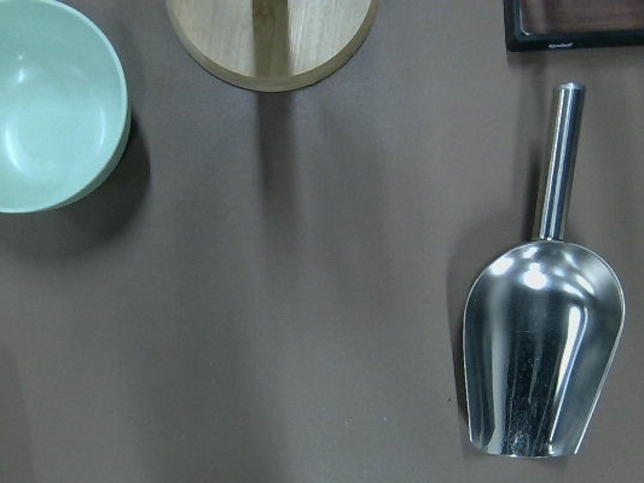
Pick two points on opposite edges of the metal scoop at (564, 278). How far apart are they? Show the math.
Actual size: about 7.9 cm
Endpoints: (498, 257), (623, 298)
Size in the image = sqrt((623 - 498)^2 + (298 - 257)^2) = 132 px
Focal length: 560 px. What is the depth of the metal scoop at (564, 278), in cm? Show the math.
Depth = focal length * actual size / size in the image = 560 * 7.9 / 132 = 33.5 cm
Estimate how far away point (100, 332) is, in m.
0.39
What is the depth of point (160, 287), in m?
0.39
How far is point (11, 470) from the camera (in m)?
0.39
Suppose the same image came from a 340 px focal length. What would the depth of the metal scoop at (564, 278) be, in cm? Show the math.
Depth = focal length * actual size / size in the image = 340 * 7.9 / 132 = 20.3 cm
